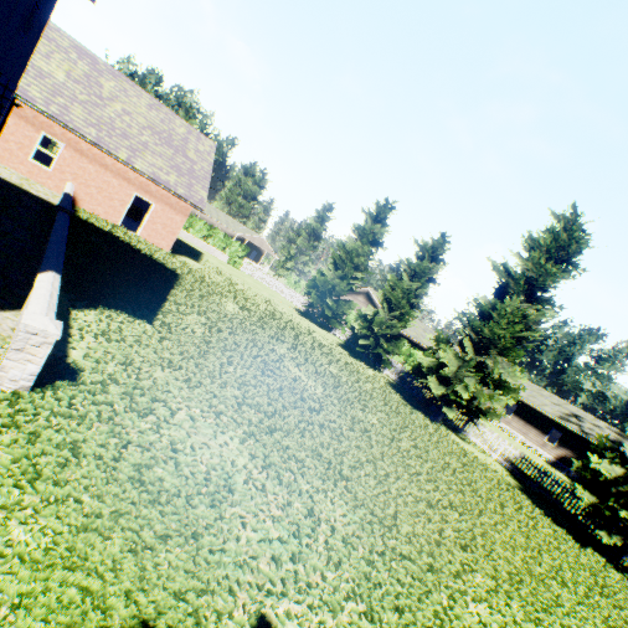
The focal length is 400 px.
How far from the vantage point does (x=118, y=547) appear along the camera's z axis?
3823 mm

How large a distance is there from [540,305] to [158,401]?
21089 mm

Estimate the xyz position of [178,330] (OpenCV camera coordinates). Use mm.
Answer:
(-3961, 508, 11388)

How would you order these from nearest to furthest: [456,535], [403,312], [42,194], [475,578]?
[475,578]
[456,535]
[42,194]
[403,312]

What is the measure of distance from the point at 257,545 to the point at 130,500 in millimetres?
1739

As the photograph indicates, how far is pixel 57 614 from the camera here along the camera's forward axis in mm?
3009

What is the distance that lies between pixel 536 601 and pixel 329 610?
249 inches

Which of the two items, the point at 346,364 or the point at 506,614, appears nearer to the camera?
the point at 506,614

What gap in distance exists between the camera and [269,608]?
14.0 feet

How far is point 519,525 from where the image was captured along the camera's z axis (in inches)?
515

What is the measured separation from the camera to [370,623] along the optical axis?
4.88 metres

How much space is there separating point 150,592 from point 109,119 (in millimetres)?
24929

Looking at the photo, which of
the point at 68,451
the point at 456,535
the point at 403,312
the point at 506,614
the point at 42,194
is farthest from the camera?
the point at 403,312

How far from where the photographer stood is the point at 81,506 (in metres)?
4.04

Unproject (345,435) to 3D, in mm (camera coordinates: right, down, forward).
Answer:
(876, 3443, 11143)

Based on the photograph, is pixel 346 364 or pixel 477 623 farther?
pixel 346 364

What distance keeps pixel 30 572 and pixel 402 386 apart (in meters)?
28.0

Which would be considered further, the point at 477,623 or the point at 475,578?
the point at 475,578

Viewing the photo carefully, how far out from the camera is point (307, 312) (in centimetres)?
3921

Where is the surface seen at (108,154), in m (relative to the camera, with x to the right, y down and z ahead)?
(-10.93, -8.41, 21.03)

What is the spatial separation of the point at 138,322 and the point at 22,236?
4.37 m

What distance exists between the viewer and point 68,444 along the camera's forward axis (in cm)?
463

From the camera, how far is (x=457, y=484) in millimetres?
13207
